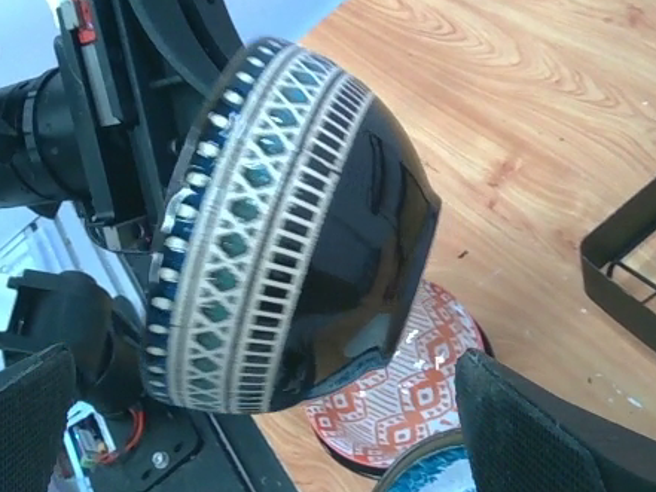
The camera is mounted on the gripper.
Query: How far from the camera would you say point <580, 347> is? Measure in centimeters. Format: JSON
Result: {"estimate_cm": 43.8}
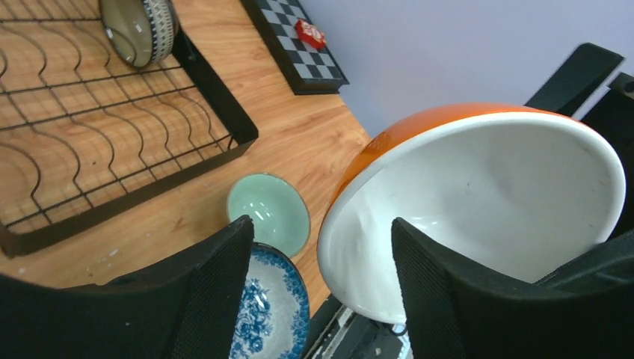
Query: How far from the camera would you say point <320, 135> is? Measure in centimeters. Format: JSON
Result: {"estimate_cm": 65.7}
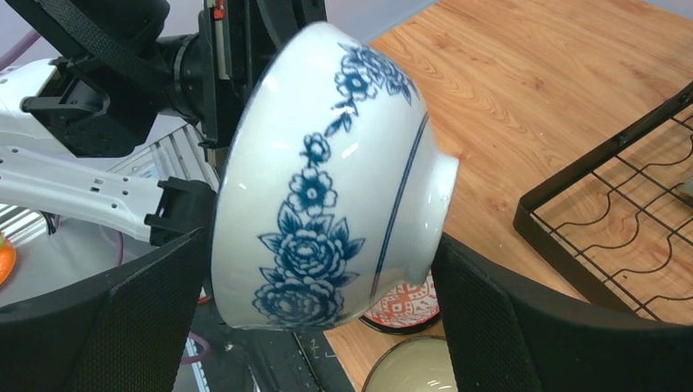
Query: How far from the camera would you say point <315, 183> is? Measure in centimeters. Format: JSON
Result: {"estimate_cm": 9.7}
